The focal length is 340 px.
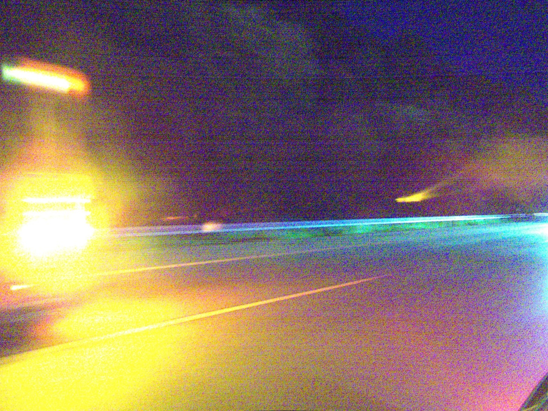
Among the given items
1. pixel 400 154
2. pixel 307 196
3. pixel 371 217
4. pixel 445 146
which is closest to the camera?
pixel 307 196

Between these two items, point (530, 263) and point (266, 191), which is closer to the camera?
point (530, 263)

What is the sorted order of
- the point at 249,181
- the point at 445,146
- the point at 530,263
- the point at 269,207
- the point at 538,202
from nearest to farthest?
the point at 530,263
the point at 249,181
the point at 269,207
the point at 445,146
the point at 538,202

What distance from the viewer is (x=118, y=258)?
964 centimetres

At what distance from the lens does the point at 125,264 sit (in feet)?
28.2

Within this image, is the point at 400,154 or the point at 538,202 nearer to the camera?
the point at 400,154

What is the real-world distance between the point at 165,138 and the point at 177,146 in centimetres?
186

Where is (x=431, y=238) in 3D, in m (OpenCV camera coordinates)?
(7.10, 1.42, 15.10)

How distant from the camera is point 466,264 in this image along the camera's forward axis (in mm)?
8467

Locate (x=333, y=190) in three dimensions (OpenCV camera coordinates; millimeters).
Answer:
(3841, -942, 21711)

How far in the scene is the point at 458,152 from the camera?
145 ft

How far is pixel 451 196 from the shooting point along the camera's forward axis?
32109 mm

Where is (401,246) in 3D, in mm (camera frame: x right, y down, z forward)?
(4530, 1415, 11934)

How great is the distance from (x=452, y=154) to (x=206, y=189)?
3866cm

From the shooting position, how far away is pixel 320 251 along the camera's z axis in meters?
10.9

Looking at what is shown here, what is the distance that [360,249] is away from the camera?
447 inches

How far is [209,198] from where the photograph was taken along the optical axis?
52.1 feet

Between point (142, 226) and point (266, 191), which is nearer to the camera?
point (142, 226)

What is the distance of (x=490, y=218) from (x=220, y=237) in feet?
87.9

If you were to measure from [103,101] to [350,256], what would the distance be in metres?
7.28

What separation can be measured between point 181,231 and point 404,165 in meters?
28.1

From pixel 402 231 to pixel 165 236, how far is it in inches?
515

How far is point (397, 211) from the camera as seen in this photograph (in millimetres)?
25754
